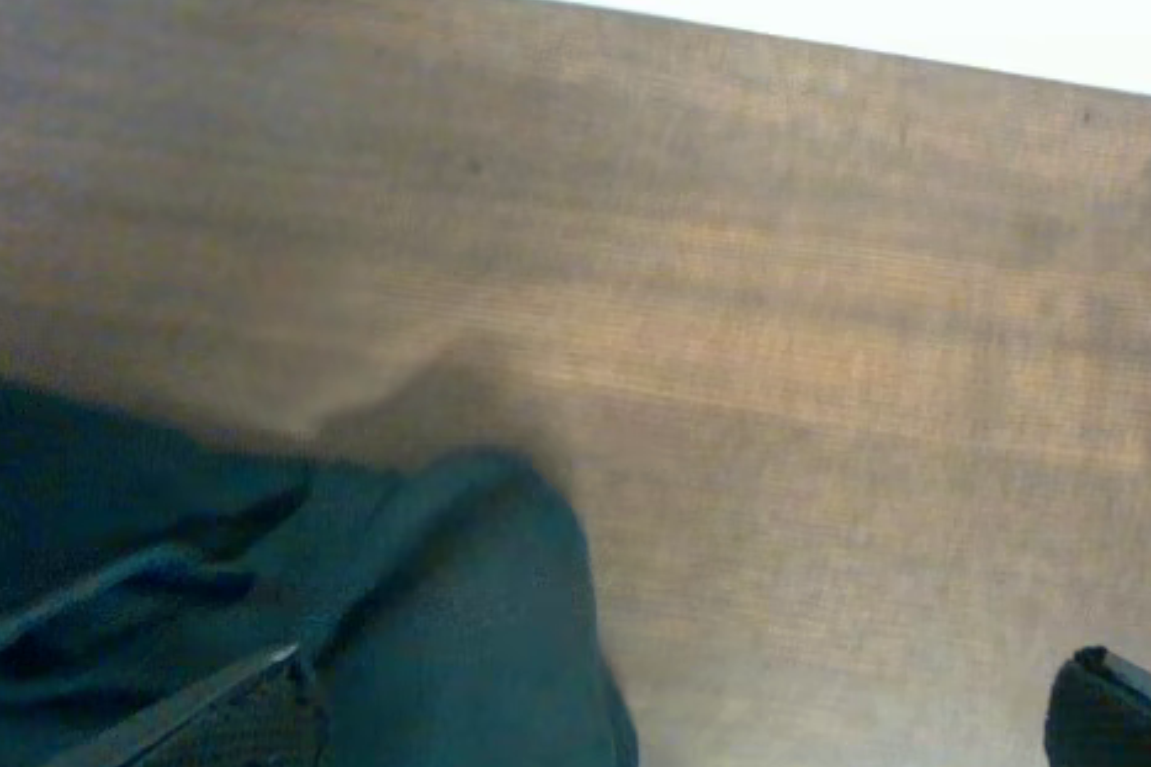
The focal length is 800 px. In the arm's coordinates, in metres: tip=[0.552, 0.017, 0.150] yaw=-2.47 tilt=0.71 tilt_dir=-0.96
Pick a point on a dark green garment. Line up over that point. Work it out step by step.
Dark green garment: at (124, 556)
Going straight down, the gripper lands at: (656, 655)
Error right in the image ≈ -0.161 m
Error up in the image ≈ 0.027 m
Image right, in the arm's axes = (cos(yaw), sin(yaw)) = (cos(-2.47), sin(-2.47)) = (-0.783, -0.622)
Image up, in the arm's axes = (-sin(yaw), cos(yaw)) = (0.622, -0.783)
Move = error right × image right + error up × image up = -0.161 × (-0.783, -0.622) + 0.027 × (0.622, -0.783) = (0.143, 0.079) m
New position = tip + move = (0.552, 0.017) + (0.143, 0.079) = (0.695, 0.096) m
Distance to move = √(0.143² + 0.079²) = 0.163 m
Lined up before the move (within 0.02 m)? 0.163 ≥ 0.02, so no
